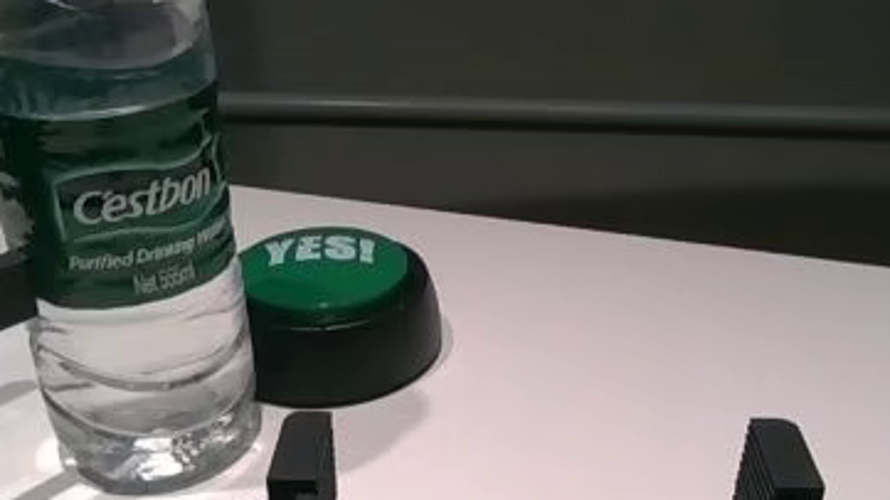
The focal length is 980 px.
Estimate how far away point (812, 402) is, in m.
0.33
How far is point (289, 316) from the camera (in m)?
0.32
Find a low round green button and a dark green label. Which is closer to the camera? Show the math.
Low round green button: at (324, 274), depth: about 33.1 cm
Dark green label: at (114, 200), depth: about 23.7 cm
Comparison: 23.7 < 33.1
Answer: dark green label
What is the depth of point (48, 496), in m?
0.29
